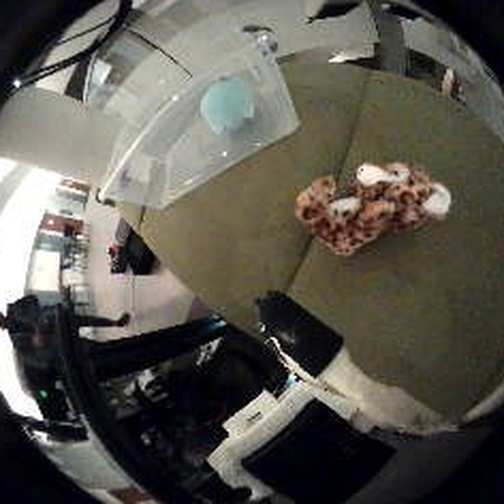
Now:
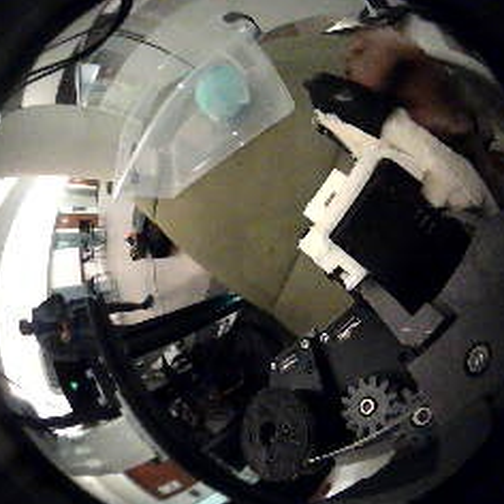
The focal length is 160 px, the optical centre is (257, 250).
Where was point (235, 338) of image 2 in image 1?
[218, 368]
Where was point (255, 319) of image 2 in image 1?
[240, 347]
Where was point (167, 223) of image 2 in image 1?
[152, 235]
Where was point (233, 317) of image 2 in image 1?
[216, 343]
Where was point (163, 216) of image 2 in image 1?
[148, 227]
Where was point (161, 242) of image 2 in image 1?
[144, 259]
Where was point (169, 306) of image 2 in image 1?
[148, 326]
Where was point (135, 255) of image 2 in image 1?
[116, 268]
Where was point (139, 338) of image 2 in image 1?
[110, 358]
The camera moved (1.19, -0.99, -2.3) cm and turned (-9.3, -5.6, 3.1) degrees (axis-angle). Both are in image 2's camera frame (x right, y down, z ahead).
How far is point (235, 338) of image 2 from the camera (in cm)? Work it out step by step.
Match in image 1: (218, 368)
Lens distortion: too large to triangulate
Depth ~ 50.2 cm
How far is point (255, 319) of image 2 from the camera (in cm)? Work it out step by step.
Match in image 1: (240, 347)
Lens distortion: too large to triangulate
Depth ~ 46.8 cm
